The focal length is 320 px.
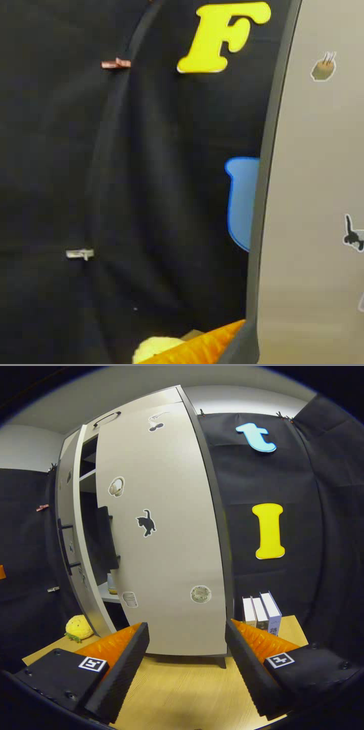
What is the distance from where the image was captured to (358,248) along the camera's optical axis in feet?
1.083

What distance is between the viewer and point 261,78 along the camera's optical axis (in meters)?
0.855

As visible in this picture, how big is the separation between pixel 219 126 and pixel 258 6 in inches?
19.41

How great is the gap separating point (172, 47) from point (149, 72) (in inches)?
5.05

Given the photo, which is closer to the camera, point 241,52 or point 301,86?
point 301,86

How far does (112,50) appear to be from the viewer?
1.062 metres

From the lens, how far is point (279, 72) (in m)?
0.413

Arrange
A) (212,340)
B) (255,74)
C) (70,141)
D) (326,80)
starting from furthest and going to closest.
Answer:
(70,141), (255,74), (326,80), (212,340)

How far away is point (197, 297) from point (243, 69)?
818 millimetres

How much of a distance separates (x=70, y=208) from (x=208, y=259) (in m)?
0.503

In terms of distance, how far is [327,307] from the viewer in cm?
35.5

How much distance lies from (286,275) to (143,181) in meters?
0.717

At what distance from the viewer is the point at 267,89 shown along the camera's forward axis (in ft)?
2.768

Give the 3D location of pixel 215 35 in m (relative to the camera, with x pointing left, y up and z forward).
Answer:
(-0.067, 0.553, 0.955)

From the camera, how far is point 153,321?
1051 mm

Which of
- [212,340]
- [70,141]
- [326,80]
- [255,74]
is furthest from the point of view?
[70,141]

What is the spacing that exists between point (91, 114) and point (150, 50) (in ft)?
1.100

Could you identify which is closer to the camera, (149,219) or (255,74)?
(255,74)

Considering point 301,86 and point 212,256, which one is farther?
point 212,256

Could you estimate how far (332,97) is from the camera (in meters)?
0.361

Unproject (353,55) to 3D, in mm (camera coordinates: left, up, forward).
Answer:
(-212, 199, 340)

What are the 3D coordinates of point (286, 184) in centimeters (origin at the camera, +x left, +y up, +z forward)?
(-14.0, -0.5, 39.8)

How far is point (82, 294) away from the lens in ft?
3.409
